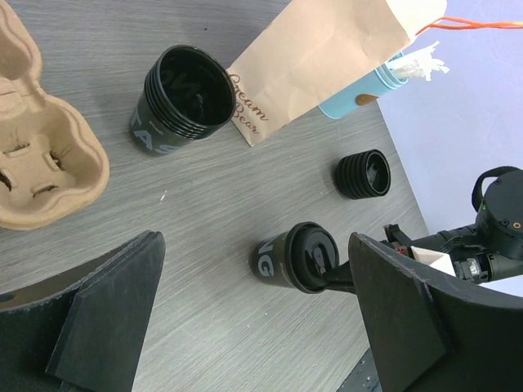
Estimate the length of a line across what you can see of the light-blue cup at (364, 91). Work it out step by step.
Actual size ≈ 15.3 cm
Opposite edges: (326, 115), (393, 74)
Size in the image = √((393 - 326)² + (115 - 74)²) = 79 px
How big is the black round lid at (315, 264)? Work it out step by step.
Actual size ≈ 7.5 cm
Opposite edges: (315, 227), (315, 289)
Size in the image = 289 - 227 = 62 px
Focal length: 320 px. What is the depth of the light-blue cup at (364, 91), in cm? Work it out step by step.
Distance from the camera = focal length · actual size / size in the image = 320 · 15.3 / 79 = 62.0 cm
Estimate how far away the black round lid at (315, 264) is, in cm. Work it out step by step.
Distance from the camera = focal length · actual size / size in the image = 320 · 7.5 / 62 = 38.7 cm
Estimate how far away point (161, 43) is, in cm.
45.3
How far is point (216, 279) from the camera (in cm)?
41.6
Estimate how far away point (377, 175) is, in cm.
62.9
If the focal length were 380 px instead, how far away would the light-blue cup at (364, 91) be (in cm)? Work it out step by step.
Distance from the camera = focal length · actual size / size in the image = 380 · 15.3 / 79 = 73.6 cm
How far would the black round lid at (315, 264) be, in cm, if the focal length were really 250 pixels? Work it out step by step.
Distance from the camera = focal length · actual size / size in the image = 250 · 7.5 / 62 = 30.2 cm
